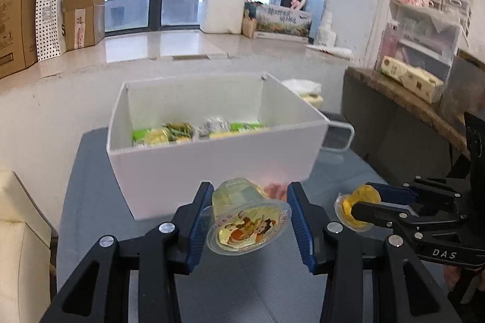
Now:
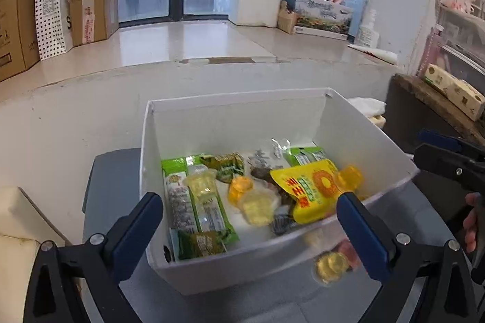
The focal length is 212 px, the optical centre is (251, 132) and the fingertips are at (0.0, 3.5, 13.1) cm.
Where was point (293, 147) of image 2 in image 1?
[238, 122]
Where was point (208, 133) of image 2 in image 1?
[167, 108]
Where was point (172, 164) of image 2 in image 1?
[141, 133]
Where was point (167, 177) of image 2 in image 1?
[136, 142]
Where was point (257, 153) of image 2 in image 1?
[206, 125]
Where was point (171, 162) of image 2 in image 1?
[140, 132]
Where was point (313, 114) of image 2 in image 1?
[254, 95]
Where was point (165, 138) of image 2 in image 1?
[136, 111]
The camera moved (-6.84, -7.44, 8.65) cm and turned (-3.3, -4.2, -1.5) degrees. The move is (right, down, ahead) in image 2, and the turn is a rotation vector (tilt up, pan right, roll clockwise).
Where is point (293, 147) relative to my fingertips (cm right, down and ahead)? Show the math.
In image 1: (238, 122)
Lens distortion: small
Corrected for the turn = (238, 122) rotated by (3.3, 4.2, 1.5) degrees = (254, 110)
Shift in x = 254 - 293 = -39 px
Pixels from centre = 254 - 251 = 3 px
Depth = (focal length * move right - pixels from centre * move ahead) / shift = (212 * (-6.84) - 3 * 8.65) / (-39) = (-1450.08 - 25.95) / (-39) = -1476.03 / (-39) = 37.8 cm
Right of the camera ~ 7.7 cm
Down from the camera ~ 2.7 cm
Offset = (right, down, depth) - fingertips = (7.7, 2.7, 37.8) - (0.0, 3.5, 13.1) = (7.7, -0.8, 24.7) cm
Between the fingers? no
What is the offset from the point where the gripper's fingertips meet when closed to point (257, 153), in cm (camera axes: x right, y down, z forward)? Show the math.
In image 1: (206, 125)
Lens distortion: small
Corrected for the turn = (206, 125) rotated by (3.3, 4.2, 1.5) degrees = (222, 112)
Shift in y = 112 - 153 = -41 px
Pixels from centre = 112 - 132 = -20 px
Depth = (focal length * move down - pixels from centre * move ahead) / shift = (212 * (-7.44) - (-20) * 8.65) / (-41) = (-1577.28 - (-173)) / (-41) = -1404.28 / (-41) = 34.3 cm
Right of the camera = (x - centre x) * depth / focal length = (257 - 251) * 34.3 / 212 = 1.0 cm
Down from the camera = (y - centre y) * depth / focal length = (153 - 132) * 34.3 / 212 = 3.4 cm
Offset = (right, down, depth) - fingertips = (1.0, 3.4, 34.3) - (0.0, 3.5, 13.1) = (1.0, -0.1, 21.2) cm
Between the fingers? no
